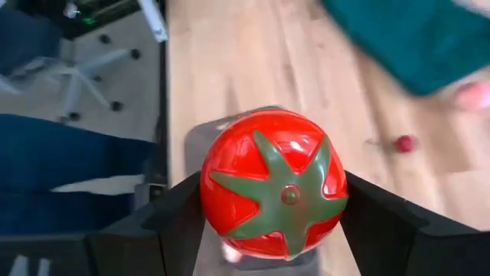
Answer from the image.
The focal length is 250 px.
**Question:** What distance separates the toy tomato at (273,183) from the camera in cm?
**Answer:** 7.7cm.

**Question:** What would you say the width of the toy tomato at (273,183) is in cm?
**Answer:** 4.8cm.

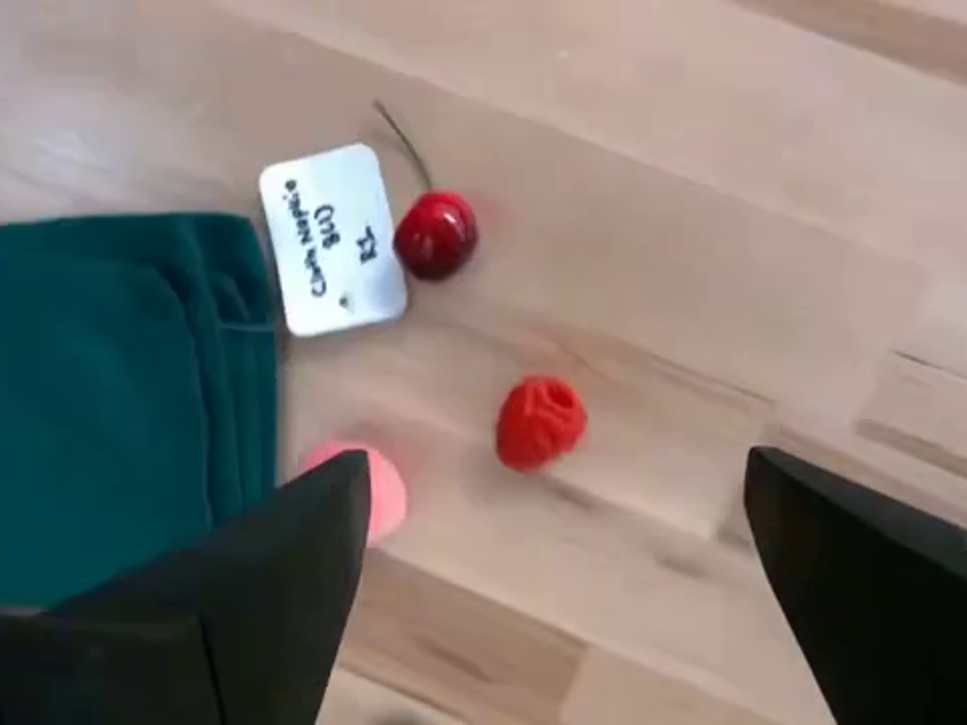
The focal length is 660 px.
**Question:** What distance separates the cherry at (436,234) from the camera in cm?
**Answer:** 16.7cm.

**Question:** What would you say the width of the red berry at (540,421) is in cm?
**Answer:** 2.4cm.

